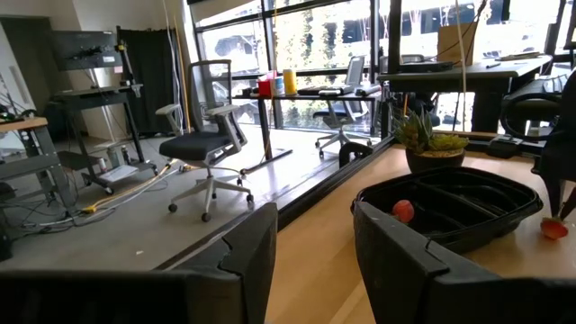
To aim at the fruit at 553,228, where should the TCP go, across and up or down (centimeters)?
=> 32.7 cm to the right, 14.7 cm down
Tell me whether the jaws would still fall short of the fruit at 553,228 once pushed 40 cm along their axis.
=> no
